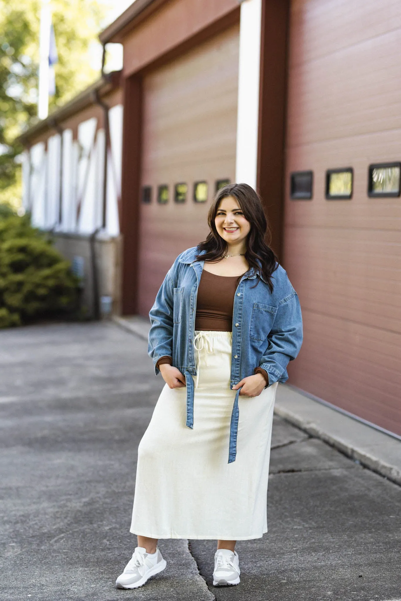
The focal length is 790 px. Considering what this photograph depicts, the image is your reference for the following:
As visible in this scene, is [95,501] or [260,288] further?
[95,501]

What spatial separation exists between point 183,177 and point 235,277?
747 cm

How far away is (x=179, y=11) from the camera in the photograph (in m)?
10.0

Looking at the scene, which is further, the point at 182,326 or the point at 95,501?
the point at 95,501

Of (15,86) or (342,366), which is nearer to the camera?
(342,366)

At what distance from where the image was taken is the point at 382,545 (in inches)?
155

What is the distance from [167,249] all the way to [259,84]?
4.04 metres

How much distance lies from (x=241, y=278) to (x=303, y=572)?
4.54 ft

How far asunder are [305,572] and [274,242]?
4412 mm

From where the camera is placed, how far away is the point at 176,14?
1015cm

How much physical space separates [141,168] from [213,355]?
9660 mm

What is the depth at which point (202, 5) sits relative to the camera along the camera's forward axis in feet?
30.0

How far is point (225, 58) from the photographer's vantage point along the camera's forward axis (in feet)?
29.9

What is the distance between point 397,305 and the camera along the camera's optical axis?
18.9 feet

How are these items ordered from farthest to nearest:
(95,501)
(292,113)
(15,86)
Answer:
(15,86)
(292,113)
(95,501)

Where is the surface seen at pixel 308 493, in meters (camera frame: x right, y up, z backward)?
(0.64, -1.15, -4.73)

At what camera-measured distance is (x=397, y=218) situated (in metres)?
5.75

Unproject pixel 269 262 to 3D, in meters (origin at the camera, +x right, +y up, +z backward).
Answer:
(0.30, 0.17, -3.49)

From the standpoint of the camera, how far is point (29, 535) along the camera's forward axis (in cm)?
405

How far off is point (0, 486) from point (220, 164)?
5.44 m

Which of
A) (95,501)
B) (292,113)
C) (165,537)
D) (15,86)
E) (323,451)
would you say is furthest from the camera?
(15,86)

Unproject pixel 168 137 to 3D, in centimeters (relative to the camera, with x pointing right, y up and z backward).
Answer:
(-46, 234, -1133)

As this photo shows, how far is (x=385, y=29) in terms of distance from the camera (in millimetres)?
5906
